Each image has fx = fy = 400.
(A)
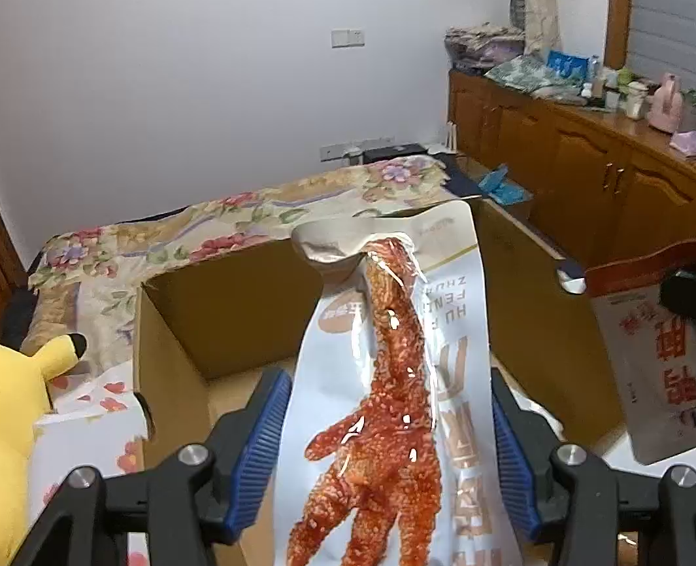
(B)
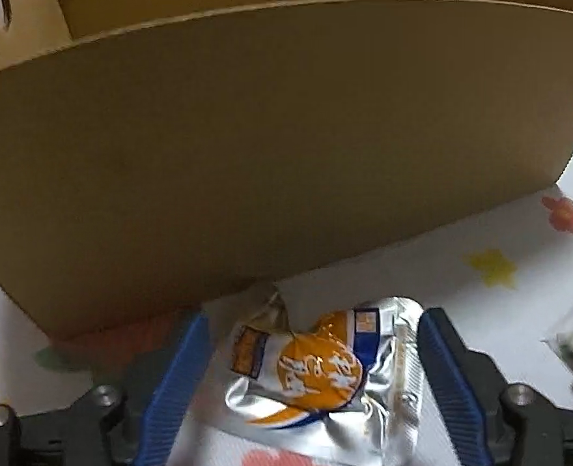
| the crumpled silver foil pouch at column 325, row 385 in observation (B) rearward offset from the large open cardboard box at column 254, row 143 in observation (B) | 1.0 inches |
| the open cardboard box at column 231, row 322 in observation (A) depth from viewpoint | 13.0 inches |
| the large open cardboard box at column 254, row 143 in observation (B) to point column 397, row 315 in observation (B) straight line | 3.5 inches |
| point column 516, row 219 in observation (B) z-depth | 8.0 inches |
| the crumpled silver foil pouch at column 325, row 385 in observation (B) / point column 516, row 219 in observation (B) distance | 5.9 inches |
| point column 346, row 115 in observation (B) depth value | 4.6 inches |
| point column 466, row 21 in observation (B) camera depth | 3.9 inches |
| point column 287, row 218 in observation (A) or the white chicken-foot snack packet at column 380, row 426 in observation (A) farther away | point column 287, row 218 in observation (A) |
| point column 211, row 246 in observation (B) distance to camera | 5.6 inches |
